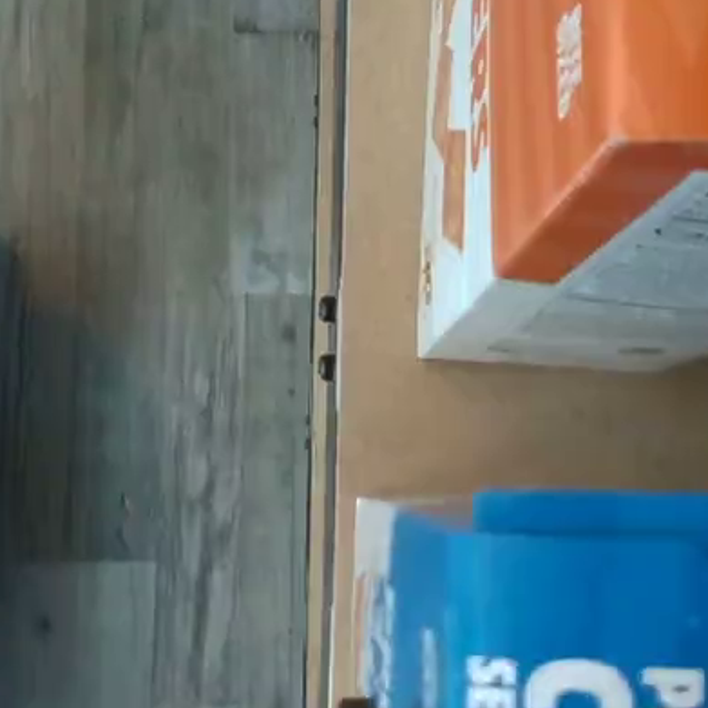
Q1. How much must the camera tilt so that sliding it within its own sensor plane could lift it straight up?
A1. 83 deg

